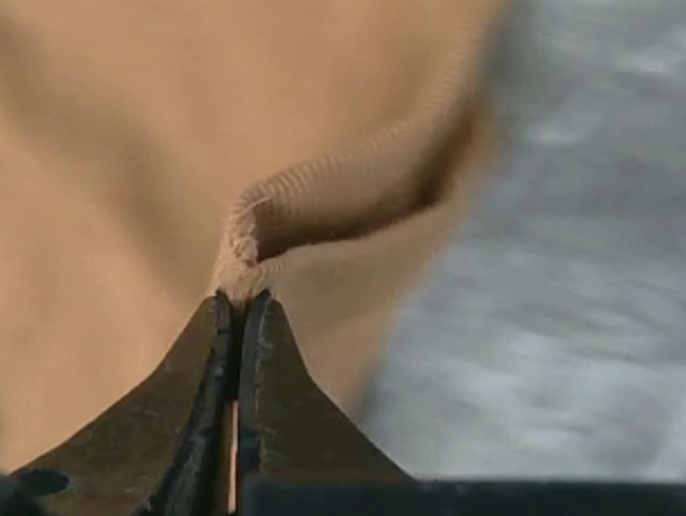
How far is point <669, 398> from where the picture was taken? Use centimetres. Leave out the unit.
20.4
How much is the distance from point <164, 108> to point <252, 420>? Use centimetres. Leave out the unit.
12.7
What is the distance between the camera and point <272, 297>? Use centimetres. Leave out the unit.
14.5
